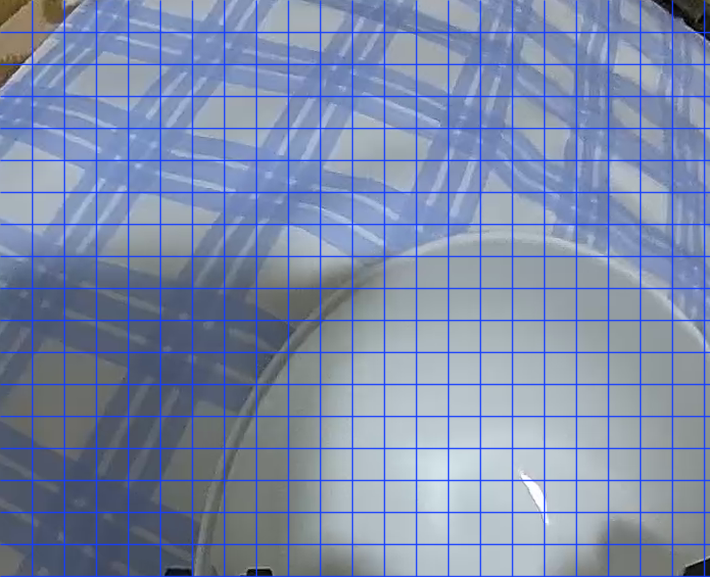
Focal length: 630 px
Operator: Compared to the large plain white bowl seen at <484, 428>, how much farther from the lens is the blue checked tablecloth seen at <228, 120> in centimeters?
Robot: 4.7 centimeters more distance.
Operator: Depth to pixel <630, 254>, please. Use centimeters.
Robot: Somewhere near 22.0 centimeters.
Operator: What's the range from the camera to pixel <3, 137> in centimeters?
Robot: The camera is 19.3 centimeters from pixel <3, 137>.
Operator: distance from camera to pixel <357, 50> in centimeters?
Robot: Roughly 23.6 centimeters.
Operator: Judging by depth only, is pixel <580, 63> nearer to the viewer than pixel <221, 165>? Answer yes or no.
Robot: no
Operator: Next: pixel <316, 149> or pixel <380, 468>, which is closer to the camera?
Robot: Looks like pixel <380, 468>.
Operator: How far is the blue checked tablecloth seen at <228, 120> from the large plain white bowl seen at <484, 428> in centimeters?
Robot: Somewhere around 12.9 centimeters.
